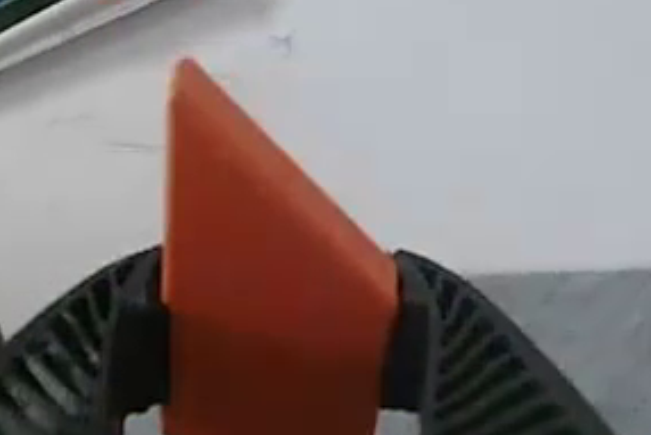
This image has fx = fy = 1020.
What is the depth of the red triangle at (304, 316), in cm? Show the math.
True size ~ 2.6 cm
Edges: (170, 311), (392, 320)
Size in pixels = sqrt((392 - 170)**2 + (320 - 311)**2) = 222 px
Depth = focal length * true size / size in pixels = 1020 * 2.6 / 222 = 11.9 cm
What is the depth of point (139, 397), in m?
0.12
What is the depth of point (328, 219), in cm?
11.7
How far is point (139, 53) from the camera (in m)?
0.82
